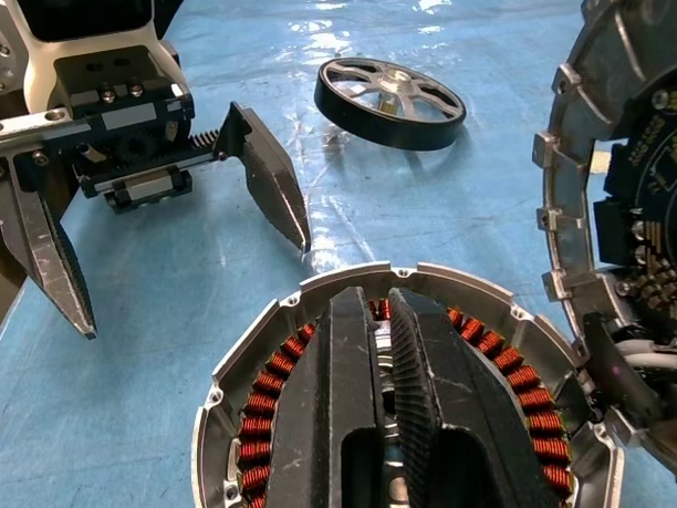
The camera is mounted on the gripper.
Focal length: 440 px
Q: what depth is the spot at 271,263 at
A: 18.7 centimetres.
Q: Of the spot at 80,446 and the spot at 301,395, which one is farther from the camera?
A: The spot at 80,446 is deeper.
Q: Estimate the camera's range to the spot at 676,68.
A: About 6.9 centimetres from the camera.
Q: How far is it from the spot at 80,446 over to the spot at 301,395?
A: My estimate is 10.9 centimetres.
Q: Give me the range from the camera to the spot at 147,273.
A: 18.7 centimetres or so.
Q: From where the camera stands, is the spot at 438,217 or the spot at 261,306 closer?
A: The spot at 261,306 is nearer the lens.
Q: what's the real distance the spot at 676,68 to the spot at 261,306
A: Just about 14.0 centimetres.
